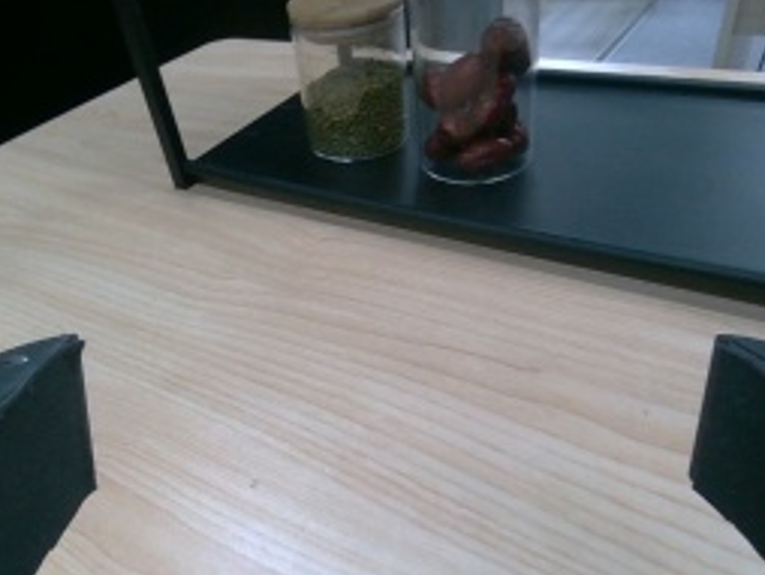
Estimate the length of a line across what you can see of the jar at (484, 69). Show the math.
True size ~ 6.1 cm
Endpoints: (414, 69), (534, 69)
Size in pixels = 534 - 414 = 120 px
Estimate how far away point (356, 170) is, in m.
0.388
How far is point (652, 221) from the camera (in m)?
0.307
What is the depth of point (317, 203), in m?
0.369
